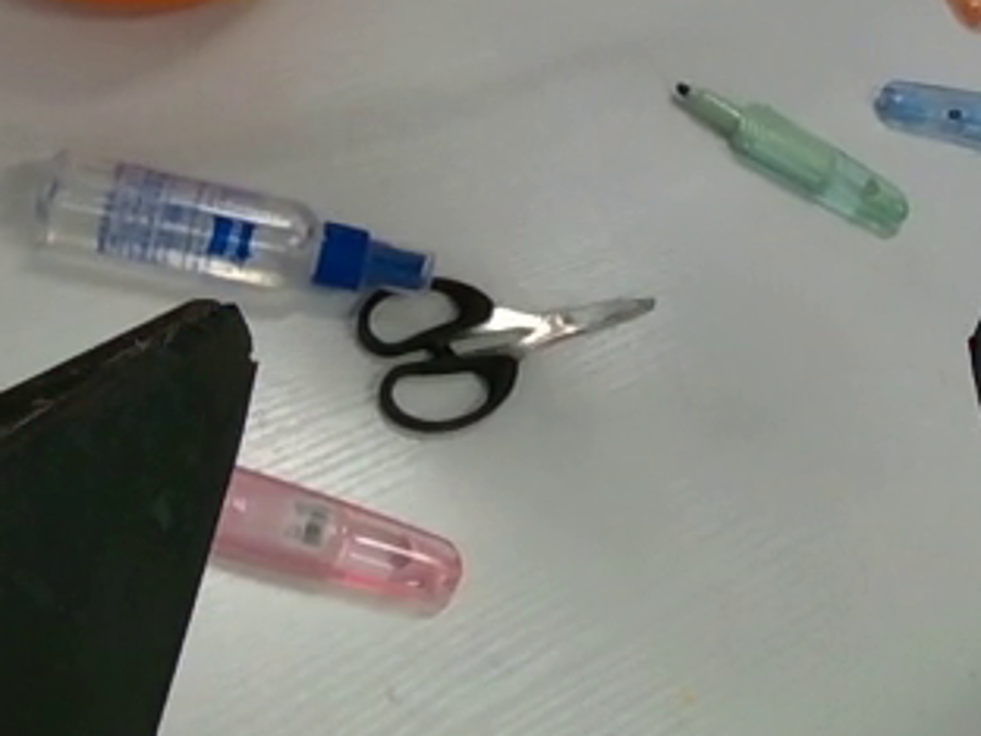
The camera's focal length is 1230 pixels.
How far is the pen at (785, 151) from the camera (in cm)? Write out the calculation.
True size ≈ 11.6 cm
Edge pixels: (677, 86), (900, 222)
Size in the image = √((900 − 677)² + (222 − 86)²) = 261 px
Distance = focal length × true size ÷ size in the image = 1230 × 11.6 ÷ 261 = 54.7 cm
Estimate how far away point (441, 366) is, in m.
0.434
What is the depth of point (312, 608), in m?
0.380
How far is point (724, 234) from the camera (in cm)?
51.8
